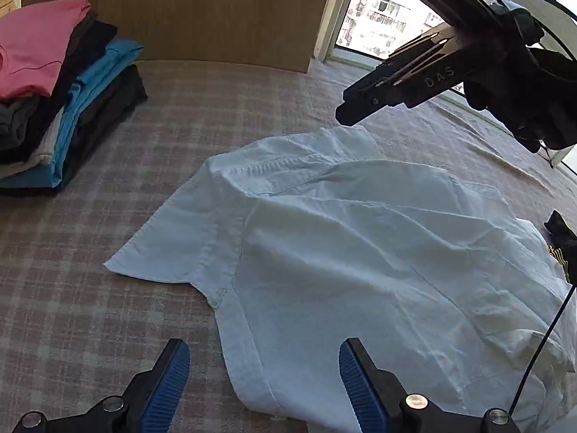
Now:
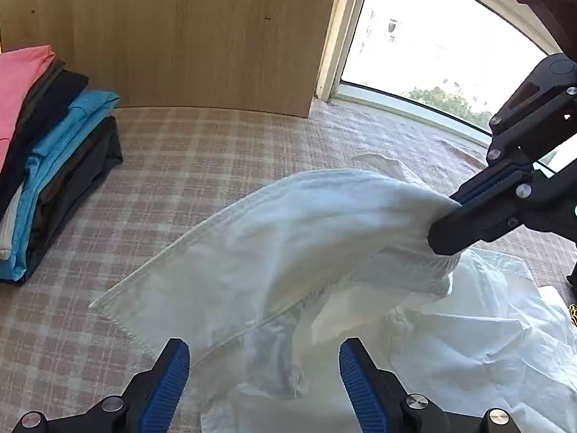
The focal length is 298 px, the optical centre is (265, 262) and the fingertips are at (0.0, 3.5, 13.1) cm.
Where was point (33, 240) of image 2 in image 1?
[69, 156]
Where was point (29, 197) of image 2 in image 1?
[71, 116]
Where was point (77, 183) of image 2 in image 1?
[109, 112]
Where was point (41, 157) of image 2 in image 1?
[82, 84]
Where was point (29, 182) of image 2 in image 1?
[72, 104]
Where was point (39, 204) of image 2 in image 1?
[78, 123]
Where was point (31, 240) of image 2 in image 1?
[68, 156]
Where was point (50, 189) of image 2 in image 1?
[88, 113]
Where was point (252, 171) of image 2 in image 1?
[262, 108]
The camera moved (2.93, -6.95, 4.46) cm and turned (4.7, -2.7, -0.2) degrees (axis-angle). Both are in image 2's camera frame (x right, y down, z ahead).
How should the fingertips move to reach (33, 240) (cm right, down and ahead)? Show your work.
Match in image 1: (69, 156)
Lens distortion: too large to triangulate
Depth ≈ 21.7 cm
Right of the camera ≈ -21.8 cm
Down from the camera ≈ -2.1 cm
Offset = (right, down, depth) - fingertips = (-21.8, -2.1, 21.7) - (0.0, 3.5, 13.1) = (-21.8, -5.6, 8.6) cm
Between the fingers? no
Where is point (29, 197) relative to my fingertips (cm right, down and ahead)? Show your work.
Match in image 1: (71, 116)
Lens distortion: too large to triangulate
Depth ≈ 20.0 cm
Right of the camera ≈ -21.0 cm
Down from the camera ≈ -5.8 cm
Offset = (right, down, depth) - fingertips = (-21.0, -5.8, 20.0) - (0.0, 3.5, 13.1) = (-21.0, -9.3, 6.9) cm
Between the fingers? no
